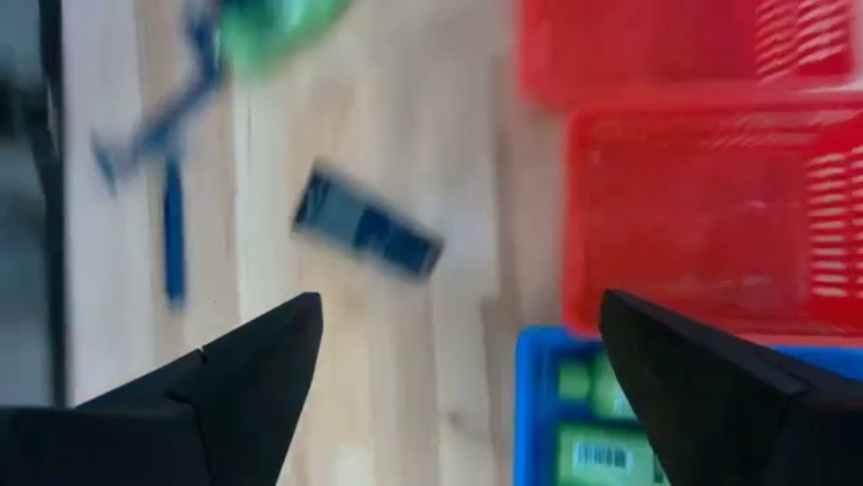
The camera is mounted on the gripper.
- Which way should I jog the tool to line it up with the blue basket at column 553, row 412, left or right?
[1] right [2] left
- 1
- How far forward, along the gripper's axis, is the blue basket at column 553, row 412 from the tips of the jaws?
[1] 0.069 m [2] 0.292 m [3] 0.180 m [4] 0.112 m
- 4
- Need the vertical delta between the gripper's pointing axis and the blue basket at column 553, row 412 in end-effector coordinates.
[1] up: 0.131 m [2] down: 0.131 m
- 2
